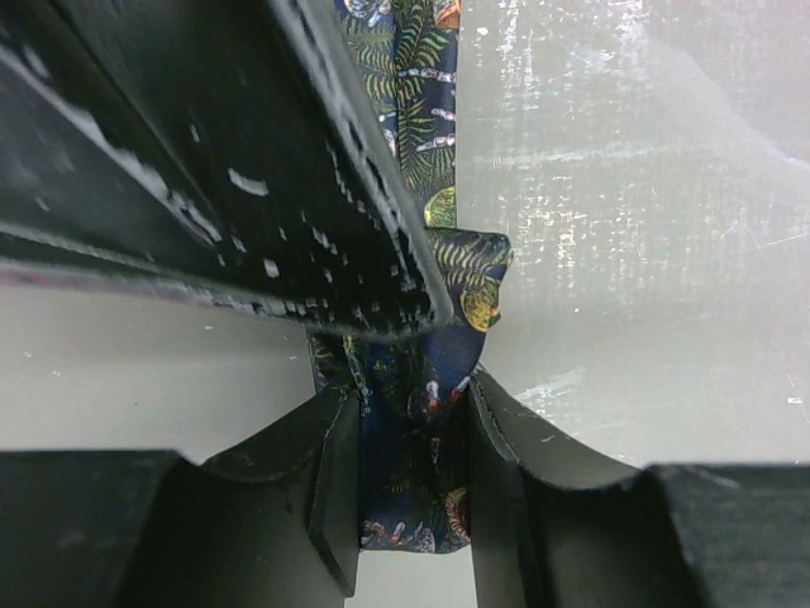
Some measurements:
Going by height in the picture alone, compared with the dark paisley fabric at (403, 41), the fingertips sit lower.
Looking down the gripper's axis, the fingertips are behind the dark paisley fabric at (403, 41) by 2 in.
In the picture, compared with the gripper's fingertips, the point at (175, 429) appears lower.
